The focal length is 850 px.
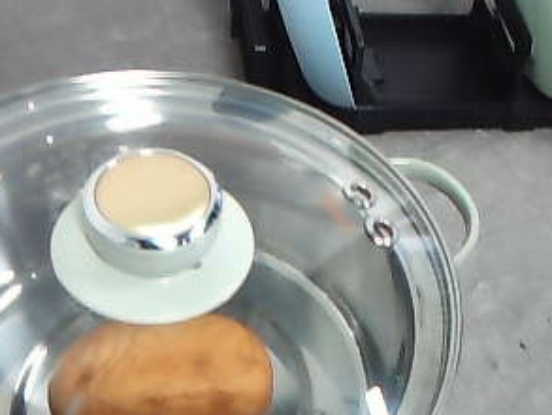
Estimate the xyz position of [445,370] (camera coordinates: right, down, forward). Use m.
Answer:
(0.067, 0.066, 0.336)

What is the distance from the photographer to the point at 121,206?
0.301 metres

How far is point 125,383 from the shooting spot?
0.368 metres

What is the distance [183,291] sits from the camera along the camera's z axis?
0.309 metres

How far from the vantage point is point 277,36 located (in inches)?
22.75

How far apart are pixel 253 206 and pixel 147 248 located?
0.515ft

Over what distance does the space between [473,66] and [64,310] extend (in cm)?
38.0

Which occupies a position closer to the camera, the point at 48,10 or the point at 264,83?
the point at 264,83

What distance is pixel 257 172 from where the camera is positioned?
0.431 meters

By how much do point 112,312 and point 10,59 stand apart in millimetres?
376

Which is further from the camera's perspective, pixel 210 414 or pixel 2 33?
pixel 2 33

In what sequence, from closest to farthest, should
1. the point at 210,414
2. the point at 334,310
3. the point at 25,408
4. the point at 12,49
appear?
the point at 210,414 < the point at 25,408 < the point at 334,310 < the point at 12,49

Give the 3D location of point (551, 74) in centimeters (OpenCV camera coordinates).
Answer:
(19.5, -9.5, 59.3)

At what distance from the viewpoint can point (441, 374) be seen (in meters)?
0.336

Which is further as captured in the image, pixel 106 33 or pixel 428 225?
pixel 106 33

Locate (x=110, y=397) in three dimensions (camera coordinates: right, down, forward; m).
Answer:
(-0.068, 0.079, 0.368)

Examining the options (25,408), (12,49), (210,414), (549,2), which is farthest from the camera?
(12,49)

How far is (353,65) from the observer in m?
0.601

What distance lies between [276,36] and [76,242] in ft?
0.987

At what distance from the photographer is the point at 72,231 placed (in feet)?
1.053

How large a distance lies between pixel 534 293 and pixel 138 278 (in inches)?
12.21

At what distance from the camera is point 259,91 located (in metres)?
0.421

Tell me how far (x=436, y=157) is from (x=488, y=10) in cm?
13.9
